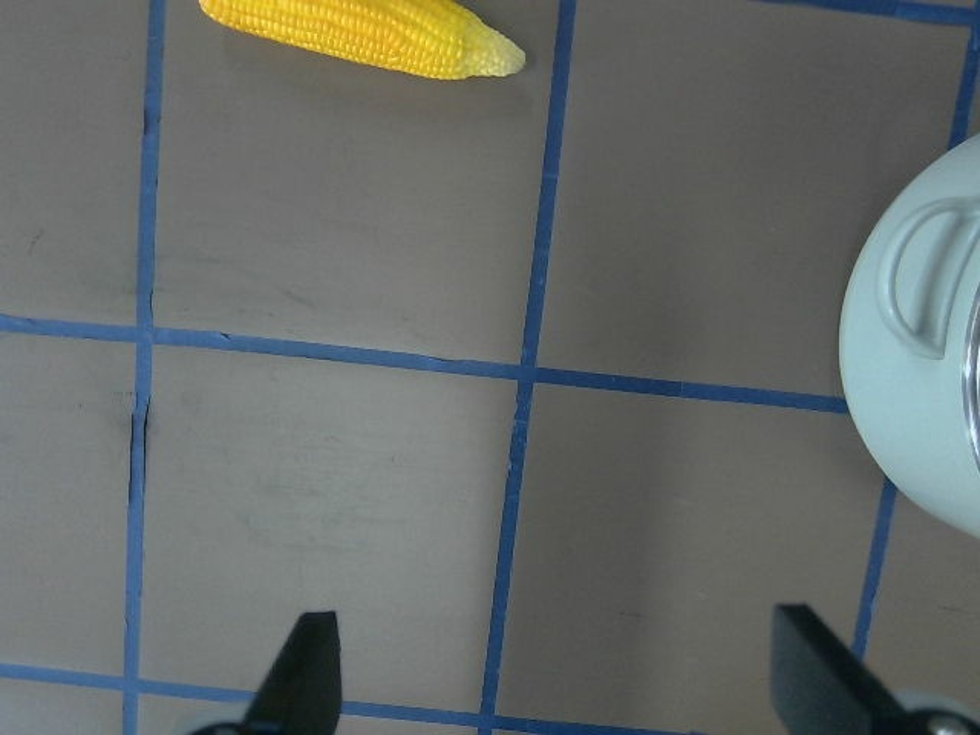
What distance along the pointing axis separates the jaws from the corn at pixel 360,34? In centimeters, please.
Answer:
24 centimeters
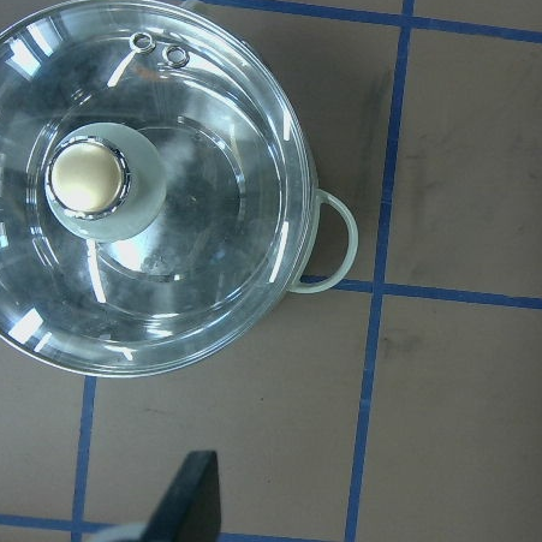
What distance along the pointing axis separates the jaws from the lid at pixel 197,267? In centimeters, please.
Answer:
26 centimeters
